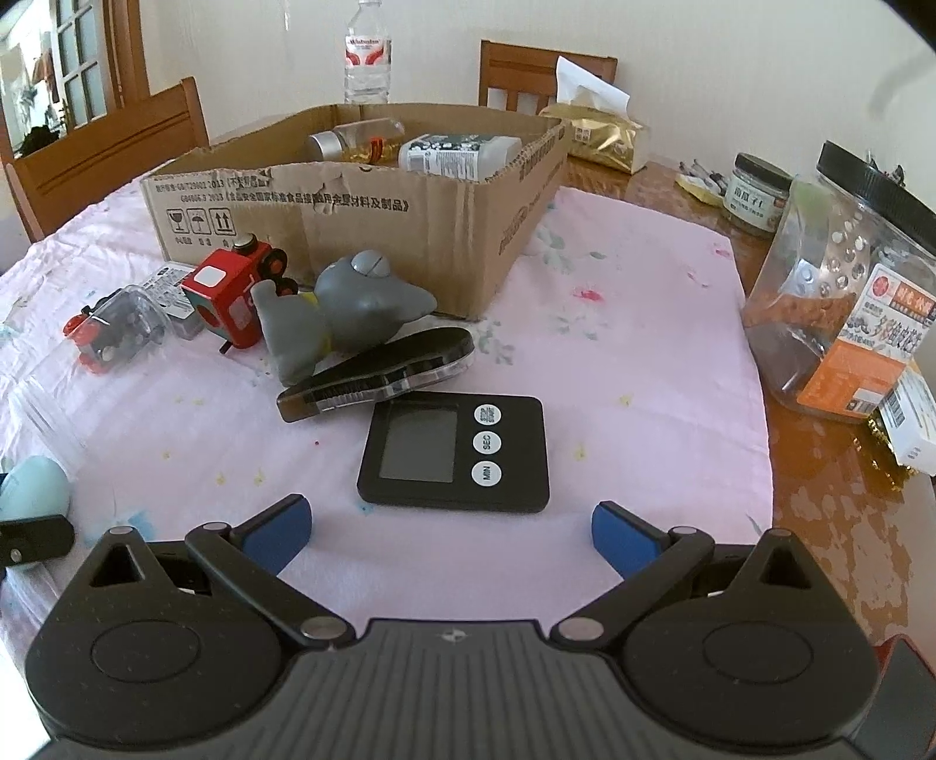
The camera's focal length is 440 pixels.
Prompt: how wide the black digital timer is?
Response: about 68 mm

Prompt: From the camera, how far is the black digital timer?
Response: about 162 mm

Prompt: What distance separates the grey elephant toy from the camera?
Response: about 171 mm

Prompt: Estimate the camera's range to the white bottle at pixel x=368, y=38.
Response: about 416 mm

